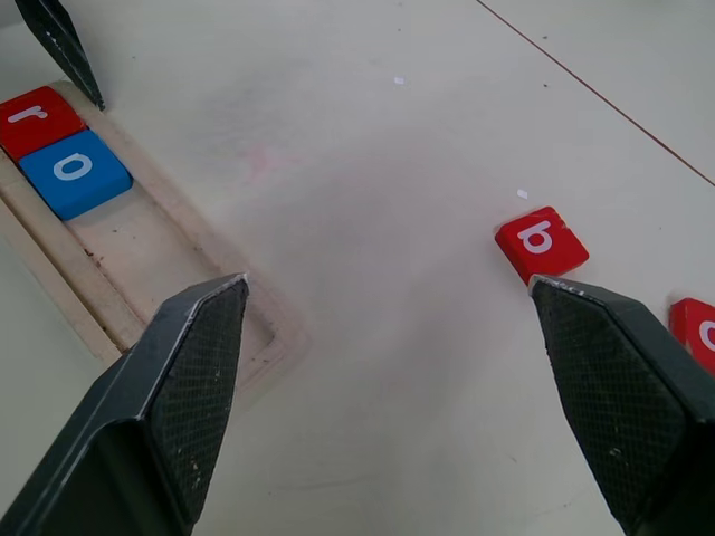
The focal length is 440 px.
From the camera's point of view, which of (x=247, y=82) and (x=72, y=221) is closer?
(x=72, y=221)

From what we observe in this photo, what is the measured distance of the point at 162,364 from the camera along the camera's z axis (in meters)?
0.062

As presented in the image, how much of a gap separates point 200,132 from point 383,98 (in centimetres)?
9.6

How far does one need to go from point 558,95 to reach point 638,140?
5.0 centimetres

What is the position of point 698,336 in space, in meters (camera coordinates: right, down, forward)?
(0.142, 0.028, 0.177)

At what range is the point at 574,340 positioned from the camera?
0.272ft

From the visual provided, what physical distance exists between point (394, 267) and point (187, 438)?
0.433 ft

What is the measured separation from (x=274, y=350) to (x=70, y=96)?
0.532 ft

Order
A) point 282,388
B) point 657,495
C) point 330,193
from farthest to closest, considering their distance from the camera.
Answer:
point 330,193, point 282,388, point 657,495

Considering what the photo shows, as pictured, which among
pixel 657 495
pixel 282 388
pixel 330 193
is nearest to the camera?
pixel 657 495

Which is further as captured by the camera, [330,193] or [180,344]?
[330,193]

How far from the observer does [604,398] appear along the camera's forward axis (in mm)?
72

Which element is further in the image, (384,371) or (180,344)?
(384,371)

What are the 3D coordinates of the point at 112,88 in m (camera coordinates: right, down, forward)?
(-0.120, -0.089, 0.216)

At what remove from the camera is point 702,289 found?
7.67 inches

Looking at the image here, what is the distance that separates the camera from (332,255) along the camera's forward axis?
0.188 metres

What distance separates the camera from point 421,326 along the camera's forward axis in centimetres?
17.5

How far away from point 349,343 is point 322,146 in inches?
3.94

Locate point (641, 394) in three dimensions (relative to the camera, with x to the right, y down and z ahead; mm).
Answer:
(42, 19, 63)

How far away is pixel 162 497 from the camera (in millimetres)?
62

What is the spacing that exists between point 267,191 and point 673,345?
0.166m

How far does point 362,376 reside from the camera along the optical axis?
0.164 m

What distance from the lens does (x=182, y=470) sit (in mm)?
64
